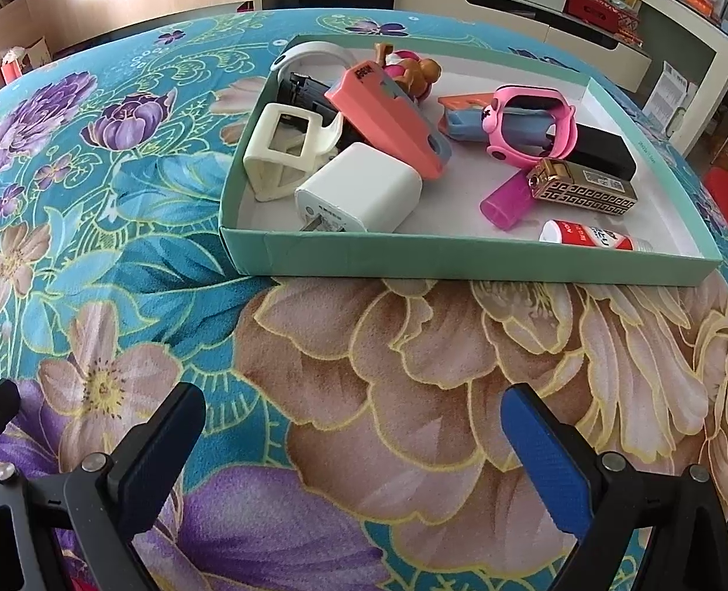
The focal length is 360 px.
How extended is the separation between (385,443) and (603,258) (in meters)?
0.127

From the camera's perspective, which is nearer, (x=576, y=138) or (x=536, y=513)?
(x=536, y=513)

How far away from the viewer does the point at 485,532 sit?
0.341 ft

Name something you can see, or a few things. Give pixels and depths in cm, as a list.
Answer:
- gold lighter (580, 187): 16.2 cm
- white charger (358, 196): 14.4 cm
- shallow teal box (469, 263): 14.5 cm
- salmon case (387, 117): 15.3 cm
- magenta cap (507, 201): 17.1 cm
- pink watch (530, 128): 17.9 cm

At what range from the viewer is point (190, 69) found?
26.0 centimetres

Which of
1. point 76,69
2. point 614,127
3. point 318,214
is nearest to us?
point 318,214

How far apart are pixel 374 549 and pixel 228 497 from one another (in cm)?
5.4

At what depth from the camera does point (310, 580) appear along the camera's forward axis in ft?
0.305

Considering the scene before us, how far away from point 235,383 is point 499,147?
170 mm

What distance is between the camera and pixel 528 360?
0.138 m

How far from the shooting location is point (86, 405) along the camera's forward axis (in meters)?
0.112

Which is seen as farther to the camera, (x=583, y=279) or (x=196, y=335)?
(x=583, y=279)

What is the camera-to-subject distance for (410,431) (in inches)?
4.82

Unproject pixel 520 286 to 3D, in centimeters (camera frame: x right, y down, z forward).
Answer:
(7.4, -0.4, 15.8)

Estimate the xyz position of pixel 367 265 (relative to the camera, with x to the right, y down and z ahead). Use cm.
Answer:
(0.1, -1.2, 14.6)

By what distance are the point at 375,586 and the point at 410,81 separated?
0.245 metres

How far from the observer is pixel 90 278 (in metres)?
0.143

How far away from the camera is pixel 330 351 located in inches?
5.37
